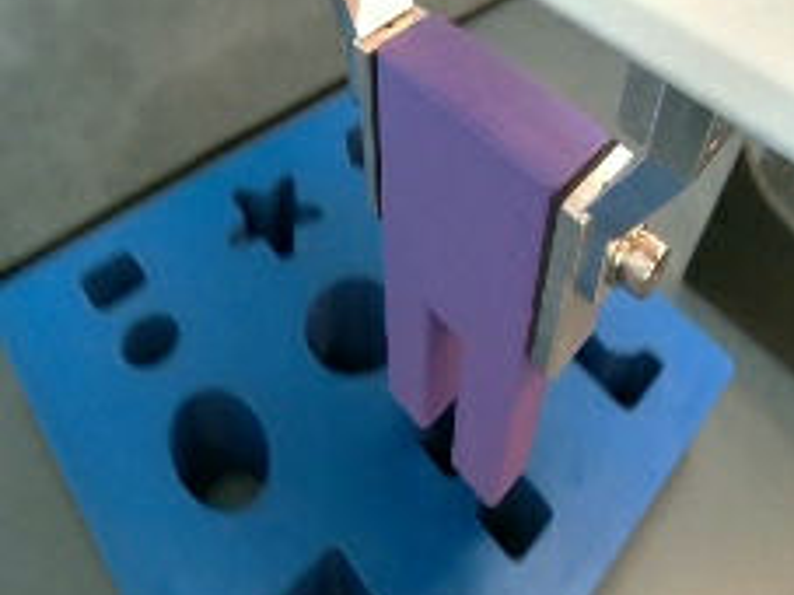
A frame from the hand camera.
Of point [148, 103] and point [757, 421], point [148, 103] is higher.
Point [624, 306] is 2.0 in above the table.
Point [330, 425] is 1.9 in above the table.
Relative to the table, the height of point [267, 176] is 2.0 in.
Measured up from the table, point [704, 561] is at 0.0 in.
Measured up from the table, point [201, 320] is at 2.0 in.
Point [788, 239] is 2.0 in above the table.
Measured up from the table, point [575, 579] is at 1.9 in.
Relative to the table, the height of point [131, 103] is 1.3 in.
